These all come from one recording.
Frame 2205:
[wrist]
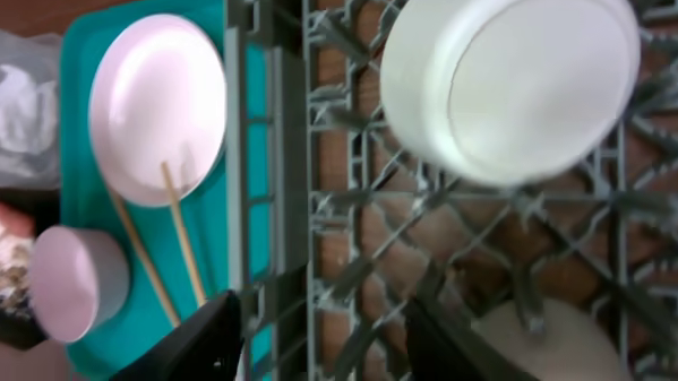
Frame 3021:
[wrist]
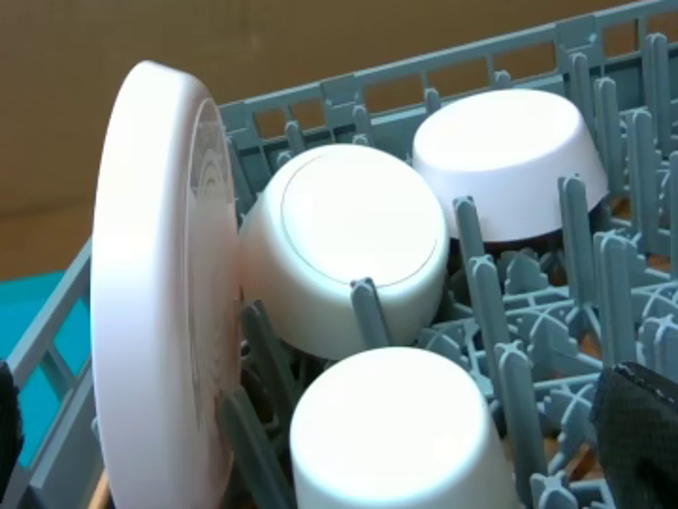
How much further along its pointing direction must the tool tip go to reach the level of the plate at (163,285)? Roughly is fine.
8 centimeters.
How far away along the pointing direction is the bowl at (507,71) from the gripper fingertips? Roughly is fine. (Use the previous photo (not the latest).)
8 centimeters.
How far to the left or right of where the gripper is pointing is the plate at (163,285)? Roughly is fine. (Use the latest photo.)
Left: 4 centimeters.
